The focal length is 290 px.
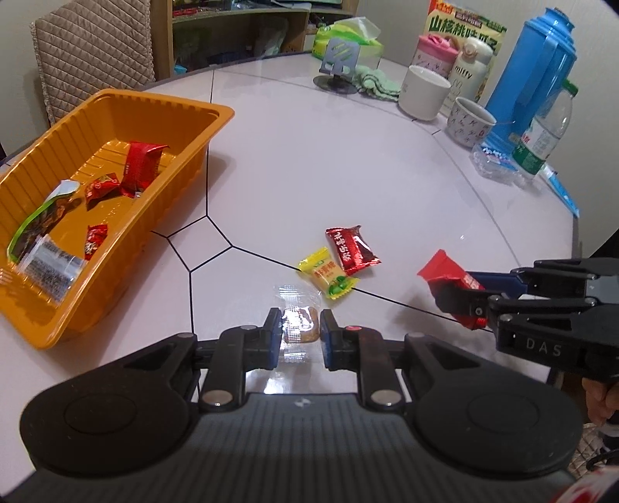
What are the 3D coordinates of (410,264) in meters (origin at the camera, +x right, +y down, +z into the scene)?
(0.108, 0.020, 0.275)

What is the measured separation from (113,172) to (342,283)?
0.285 m

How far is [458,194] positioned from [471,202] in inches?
0.94

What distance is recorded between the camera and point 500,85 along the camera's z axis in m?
0.422

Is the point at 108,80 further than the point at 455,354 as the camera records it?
Yes

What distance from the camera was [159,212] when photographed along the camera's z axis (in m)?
0.247

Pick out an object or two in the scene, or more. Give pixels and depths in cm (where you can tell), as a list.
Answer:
- yellow candy [328,278]: 23.4 cm
- blue thermos [530,65]
- phone stand [336,65]: 44.3 cm
- white mug [423,92]: 42.1 cm
- white table [348,174]: 33.9 cm
- orange tray [185,163]

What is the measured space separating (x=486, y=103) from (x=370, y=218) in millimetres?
510

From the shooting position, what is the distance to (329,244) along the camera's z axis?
273mm

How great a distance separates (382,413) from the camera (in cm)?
5.6

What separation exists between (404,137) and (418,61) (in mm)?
231

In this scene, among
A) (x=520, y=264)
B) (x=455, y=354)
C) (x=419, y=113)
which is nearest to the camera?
(x=455, y=354)

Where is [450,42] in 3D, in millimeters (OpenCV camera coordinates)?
(349, -477, 487)

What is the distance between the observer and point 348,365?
0.098 metres

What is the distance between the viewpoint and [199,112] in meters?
0.270

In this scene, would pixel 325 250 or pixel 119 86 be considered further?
pixel 119 86

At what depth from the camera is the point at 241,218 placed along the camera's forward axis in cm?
27.4

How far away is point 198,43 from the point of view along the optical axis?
1043 mm
